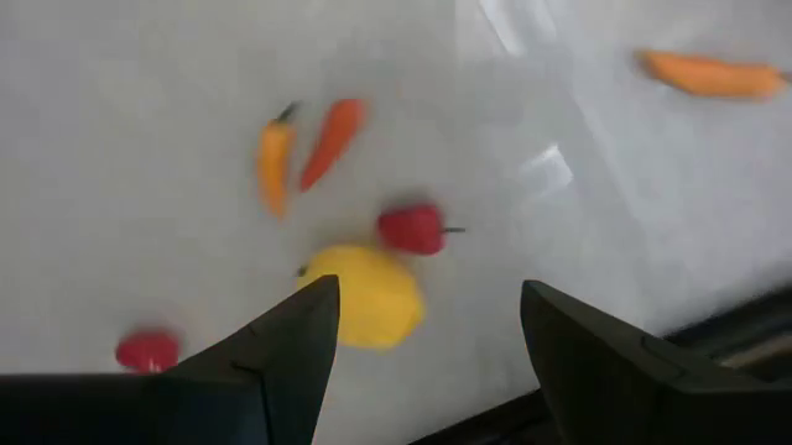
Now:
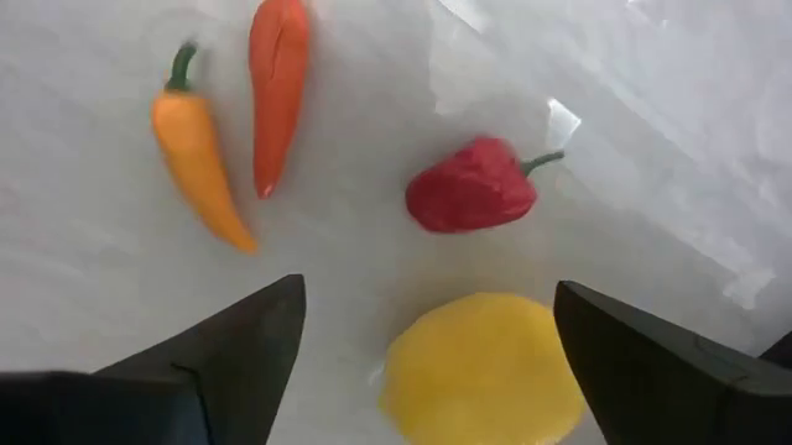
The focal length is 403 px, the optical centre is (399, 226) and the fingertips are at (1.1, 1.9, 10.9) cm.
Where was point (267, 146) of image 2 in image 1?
[314, 169]
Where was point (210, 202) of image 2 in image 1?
[272, 185]
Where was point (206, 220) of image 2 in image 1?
[264, 192]
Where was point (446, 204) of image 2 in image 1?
[395, 234]
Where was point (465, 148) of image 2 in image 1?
[415, 210]
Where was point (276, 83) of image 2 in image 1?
[331, 142]
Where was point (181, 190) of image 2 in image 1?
[259, 173]
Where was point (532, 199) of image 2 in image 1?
[439, 249]
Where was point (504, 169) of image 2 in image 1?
[429, 230]
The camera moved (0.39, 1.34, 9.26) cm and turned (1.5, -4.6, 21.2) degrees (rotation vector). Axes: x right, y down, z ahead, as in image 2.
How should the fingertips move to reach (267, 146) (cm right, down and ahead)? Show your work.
Same point in image 1: (314, 169)
Lens distortion: small
With the camera's turn undone = (314, 169) rotated by (-1.5, 4.6, -21.2) degrees = (334, 208)
Disparity in x = 334 - 267 = 67 px
Pixels from centre = 334 - 399 = -65 px
Depth = (focal length * move right - pixels from centre * move ahead) / disparity = (403 * 0.39 - (-65) * 9.26) / 67 = (157.17 - (-601.9)) / 67 = 759.07 / 67 = 11.3 cm
Right of the camera = (x - centre x) * depth / focal length = (267 - 399) * 11.3 / 403 = -3.7 cm
Down from the camera = (y - centre y) * depth / focal length = (146 - 226) * 11.3 / 403 = -2.2 cm
Offset = (right, down, depth) - fingertips = (-3.7, -2.2, 11.3) - (1.1, 1.9, 10.9) = (-4.8, -4.1, 0.4) cm
Would the fingertips close on that exact spot? no
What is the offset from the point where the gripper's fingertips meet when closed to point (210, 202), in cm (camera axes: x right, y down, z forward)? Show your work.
Same point in image 1: (272, 185)
Lens distortion: small
With the camera's turn undone = (272, 185) rotated by (-1.5, 4.6, -21.2) degrees = (302, 238)
Disparity in x = 302 - 210 = 92 px
Pixels from centre = 302 - 399 = -97 px
Depth = (focal length * move right - pixels from centre * move ahead) / disparity = (403 * 0.39 - (-97) * 9.26) / 92 = (157.17 - (-898.22)) / 92 = 1055.39 / 92 = 11.5 cm
Right of the camera = (x - centre x) * depth / focal length = (210 - 399) * 11.5 / 403 = -5.4 cm
Down from the camera = (y - centre y) * depth / focal length = (202 - 226) * 11.5 / 403 = -0.7 cm
Offset = (right, down, depth) - fingertips = (-5.4, -0.7, 11.5) - (1.1, 1.9, 10.9) = (-6.5, -2.6, 0.6) cm
Would the fingertips close on that exact spot? no
